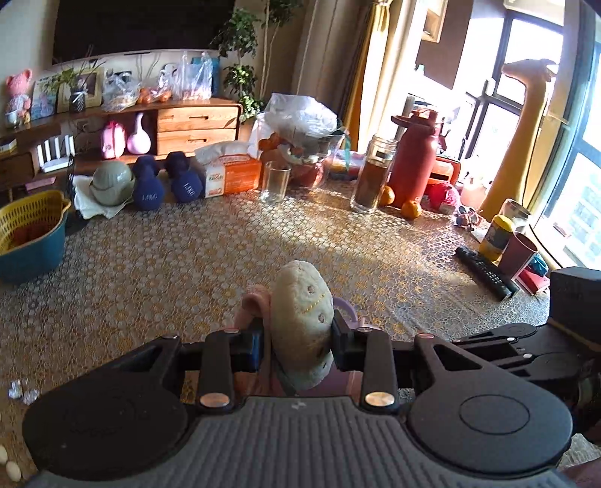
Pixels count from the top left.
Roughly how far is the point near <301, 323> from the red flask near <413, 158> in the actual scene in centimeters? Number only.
62.9
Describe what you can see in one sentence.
My black gripper is in front of a pale, rounded object on a table with a shiny patterned cover, with dumbbells, a tissue box, a basket, jars and a red flask around it, and a wooden cabinet and a bright window behind.
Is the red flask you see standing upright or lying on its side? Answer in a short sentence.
The red flask is standing upright.
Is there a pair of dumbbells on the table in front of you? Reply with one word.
Yes
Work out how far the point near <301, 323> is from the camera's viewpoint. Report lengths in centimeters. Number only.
11.8
